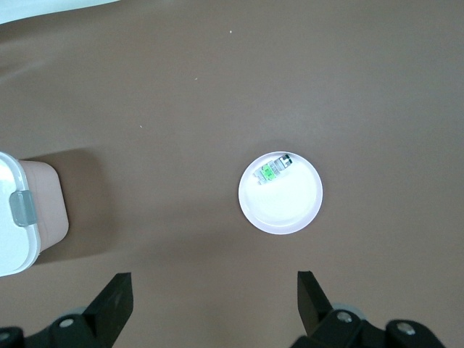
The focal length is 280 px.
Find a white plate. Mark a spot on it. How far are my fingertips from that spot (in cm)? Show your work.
Where the fingertips would meet: at (215, 277), depth ≈ 16.4 cm
White plate: at (280, 206), depth ≈ 63.5 cm
Forward = object depth - fingertip depth = 63.5 - 16.4 = 47.1 cm
Right of the fingertips ≈ 11.8 cm
Down from the fingertips ≈ 1.2 cm
Distance = sqrt(forward^2 + right^2 + down^2) = sqrt(47.1^2 + 11.8^2 + 1.2^2) = 48.6 cm
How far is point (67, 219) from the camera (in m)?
0.671
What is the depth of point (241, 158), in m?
0.637
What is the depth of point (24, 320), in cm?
69.6
